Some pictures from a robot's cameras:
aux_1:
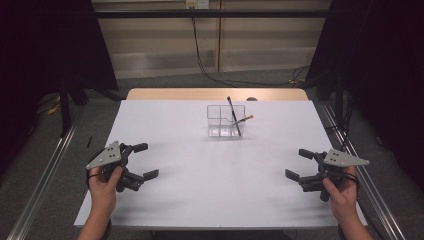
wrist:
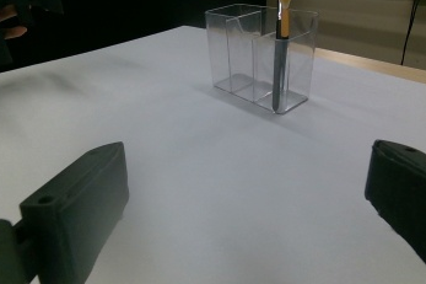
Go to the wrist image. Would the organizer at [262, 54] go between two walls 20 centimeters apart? yes
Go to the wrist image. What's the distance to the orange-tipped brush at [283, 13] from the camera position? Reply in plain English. Estimated at 22.9 centimeters.
